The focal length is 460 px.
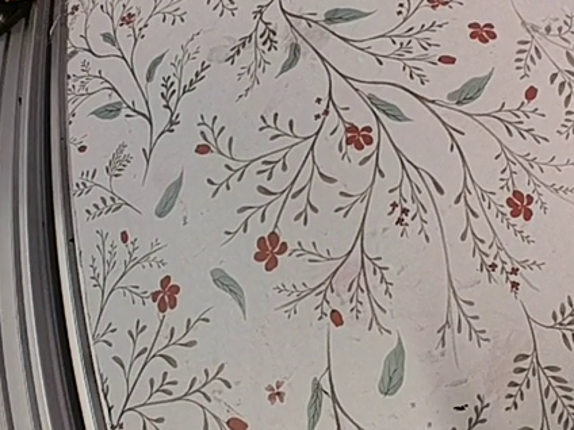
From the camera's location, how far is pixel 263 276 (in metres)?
0.224

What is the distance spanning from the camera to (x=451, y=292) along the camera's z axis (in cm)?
19.2

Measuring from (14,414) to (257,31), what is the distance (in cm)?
30.0

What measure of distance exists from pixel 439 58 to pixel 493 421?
0.183m

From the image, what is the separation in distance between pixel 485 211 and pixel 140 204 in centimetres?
19.1

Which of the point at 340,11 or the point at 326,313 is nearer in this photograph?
the point at 326,313

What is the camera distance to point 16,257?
0.961 feet

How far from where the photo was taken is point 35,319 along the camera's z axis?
26.7 cm

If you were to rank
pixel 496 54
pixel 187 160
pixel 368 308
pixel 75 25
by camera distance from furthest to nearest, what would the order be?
pixel 75 25 → pixel 187 160 → pixel 496 54 → pixel 368 308

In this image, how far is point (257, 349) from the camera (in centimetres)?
21.3

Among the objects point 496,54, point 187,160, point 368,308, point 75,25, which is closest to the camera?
point 368,308

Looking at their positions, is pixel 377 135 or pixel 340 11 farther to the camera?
pixel 340 11

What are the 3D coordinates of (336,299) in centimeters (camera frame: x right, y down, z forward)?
(2.3, 3.9, 20.8)

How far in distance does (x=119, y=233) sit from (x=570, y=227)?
0.798 ft

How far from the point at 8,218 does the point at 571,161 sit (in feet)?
1.213

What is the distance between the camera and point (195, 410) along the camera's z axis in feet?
0.696

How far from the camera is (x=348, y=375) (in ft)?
0.638

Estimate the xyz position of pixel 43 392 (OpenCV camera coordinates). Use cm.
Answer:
(-15.2, 11.1, 24.6)

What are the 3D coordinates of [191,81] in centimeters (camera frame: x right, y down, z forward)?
(-6.2, -8.7, 28.7)

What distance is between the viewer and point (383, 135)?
0.748 ft

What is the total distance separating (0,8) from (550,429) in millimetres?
625

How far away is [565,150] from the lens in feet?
0.634

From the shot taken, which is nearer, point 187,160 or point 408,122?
point 408,122
